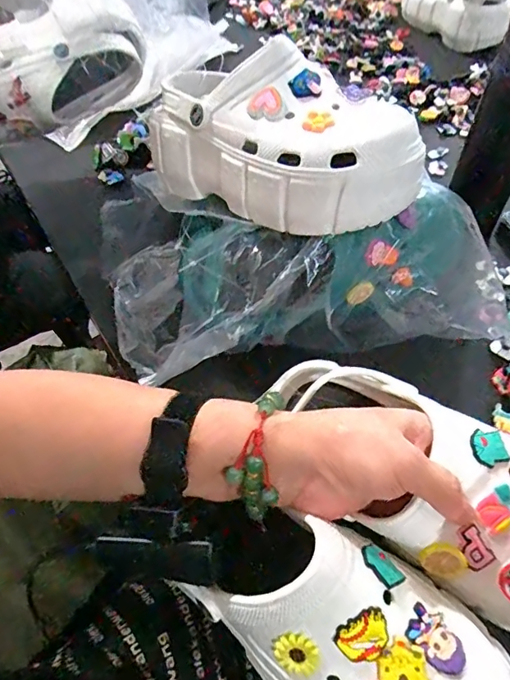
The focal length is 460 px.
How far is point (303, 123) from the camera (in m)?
0.32
